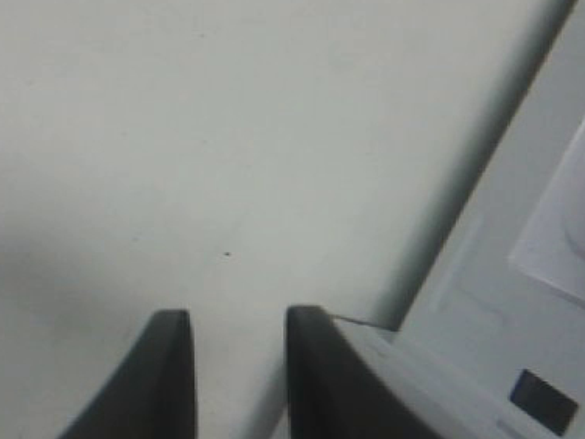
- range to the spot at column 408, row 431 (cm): 8.9
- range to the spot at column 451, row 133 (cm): 30.6
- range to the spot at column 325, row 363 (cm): 10.2
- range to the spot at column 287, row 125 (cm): 26.5
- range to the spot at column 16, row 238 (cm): 22.9
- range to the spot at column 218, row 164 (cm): 25.6
